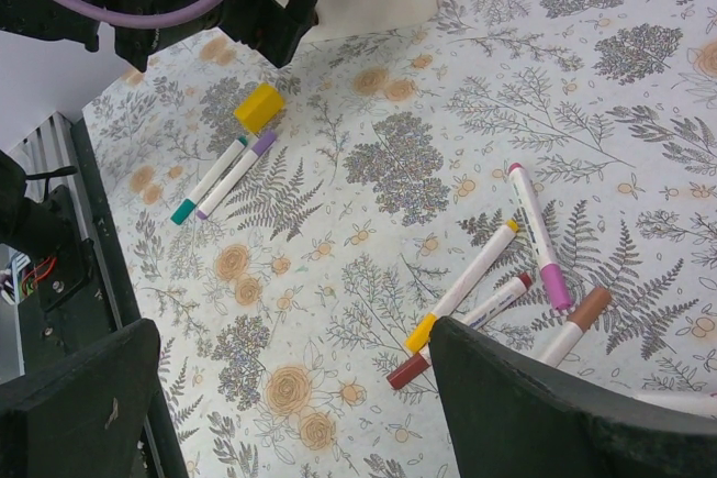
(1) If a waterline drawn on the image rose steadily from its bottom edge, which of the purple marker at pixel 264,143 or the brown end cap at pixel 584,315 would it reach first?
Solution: the brown end cap
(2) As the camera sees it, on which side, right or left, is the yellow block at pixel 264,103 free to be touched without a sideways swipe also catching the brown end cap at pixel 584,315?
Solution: left
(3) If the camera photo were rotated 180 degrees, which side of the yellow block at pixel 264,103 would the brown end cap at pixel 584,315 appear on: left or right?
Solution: left
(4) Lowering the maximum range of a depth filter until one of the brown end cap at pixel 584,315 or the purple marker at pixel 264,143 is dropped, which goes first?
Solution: the purple marker
